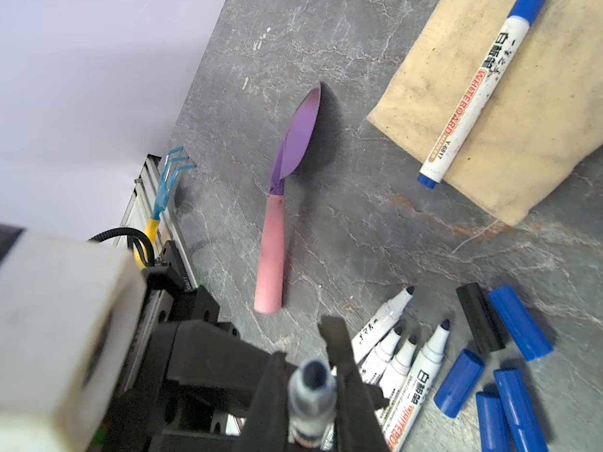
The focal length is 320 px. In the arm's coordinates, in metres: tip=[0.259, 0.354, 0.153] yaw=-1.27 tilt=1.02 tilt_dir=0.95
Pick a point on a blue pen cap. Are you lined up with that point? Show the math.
Blue pen cap: at (457, 386)
Spot straight below the gripper: (305, 369)
Offset right in the image ≈ -0.007 m (as if seen from straight overhead; perspective puts the point's pixel right of the landing spot)
Offset up in the image ≈ -0.029 m
Image right, in the arm's axes = (cos(yaw), sin(yaw)) = (cos(-1.27), sin(-1.27)) = (0.296, -0.955)
Image up, in the arm's axes = (-sin(yaw), cos(yaw)) = (0.955, 0.296)
Move = offset right × image right + offset up × image up = -0.007 × (0.296, -0.955) + (-0.029) × (0.955, 0.296) = (-0.030, -0.002) m
New position = tip + move = (0.259, 0.354) + (-0.030, -0.002) = (0.229, 0.352) m
Distance to move = √((-0.030)² + (-0.002)²) = 0.030 m
Lined up (within 0.02 m)? 0.030 ≥ 0.02, so no
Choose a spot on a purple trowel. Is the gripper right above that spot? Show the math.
Purple trowel: at (269, 283)
Spot straight below the gripper: (305, 369)
Offset right in the image ≈ -0.161 m
Offset up in the image ≈ 0.023 m
Image right, in the arm's axes = (cos(yaw), sin(yaw)) = (cos(-1.27), sin(-1.27)) = (0.296, -0.955)
Image up, in the arm's axes = (-sin(yaw), cos(yaw)) = (0.955, 0.296)
Move = offset right × image right + offset up × image up = -0.161 × (0.296, -0.955) + 0.023 × (0.955, 0.296) = (-0.026, 0.161) m
New position = tip + move = (0.259, 0.354) + (-0.026, 0.161) = (0.233, 0.515) m
Distance to move = √((-0.026)² + 0.161²) = 0.163 m
Lined up (within 0.02 m)? 0.163 ≥ 0.02, so no
